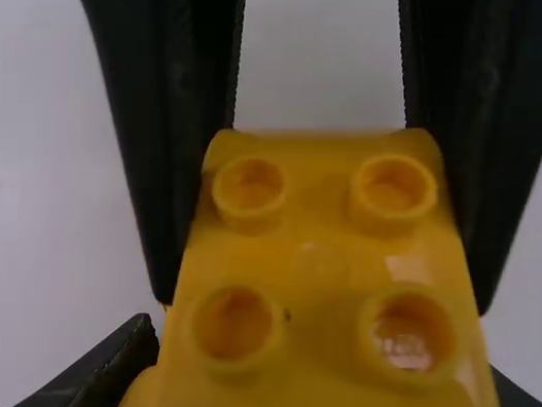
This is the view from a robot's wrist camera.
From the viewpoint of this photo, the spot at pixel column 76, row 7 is 183 mm away.
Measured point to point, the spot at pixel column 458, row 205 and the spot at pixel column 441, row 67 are 30 mm apart.
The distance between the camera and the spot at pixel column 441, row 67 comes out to 68 mm.
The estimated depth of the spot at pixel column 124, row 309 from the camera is 108 mm.
